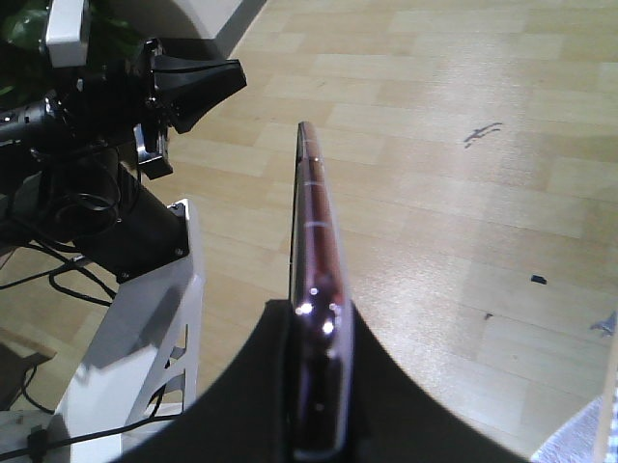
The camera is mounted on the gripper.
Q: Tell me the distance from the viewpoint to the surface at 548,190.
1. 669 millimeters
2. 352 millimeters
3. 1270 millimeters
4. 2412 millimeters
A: 3
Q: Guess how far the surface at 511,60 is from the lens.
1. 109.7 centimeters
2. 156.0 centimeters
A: 2
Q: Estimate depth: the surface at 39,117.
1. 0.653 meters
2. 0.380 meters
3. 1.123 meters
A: 2
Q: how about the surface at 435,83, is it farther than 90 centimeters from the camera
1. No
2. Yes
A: 2
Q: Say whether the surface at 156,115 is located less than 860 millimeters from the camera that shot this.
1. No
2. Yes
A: 2
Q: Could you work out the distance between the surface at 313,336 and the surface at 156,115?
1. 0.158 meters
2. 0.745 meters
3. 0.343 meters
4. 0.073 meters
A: 3
